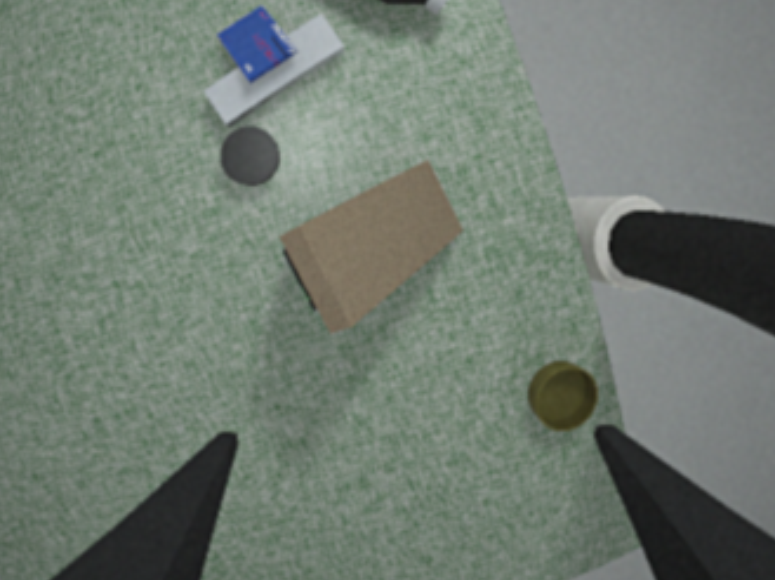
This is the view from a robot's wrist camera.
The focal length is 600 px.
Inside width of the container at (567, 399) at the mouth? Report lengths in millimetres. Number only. 60
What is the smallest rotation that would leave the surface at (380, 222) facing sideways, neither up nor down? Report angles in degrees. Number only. 38
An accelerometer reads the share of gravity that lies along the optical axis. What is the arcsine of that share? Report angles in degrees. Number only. 80
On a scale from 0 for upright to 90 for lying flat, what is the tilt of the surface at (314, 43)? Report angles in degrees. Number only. 89
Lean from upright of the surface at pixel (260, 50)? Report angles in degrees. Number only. 60
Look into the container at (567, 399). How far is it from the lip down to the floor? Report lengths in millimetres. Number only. 24
